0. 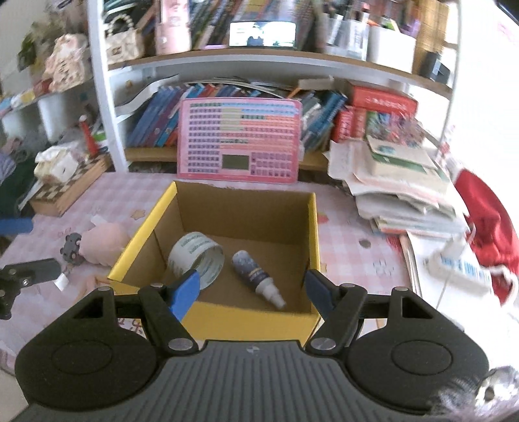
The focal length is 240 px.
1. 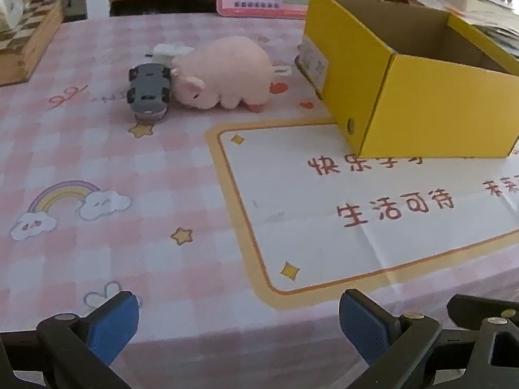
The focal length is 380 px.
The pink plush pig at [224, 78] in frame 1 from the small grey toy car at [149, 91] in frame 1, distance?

8 centimeters

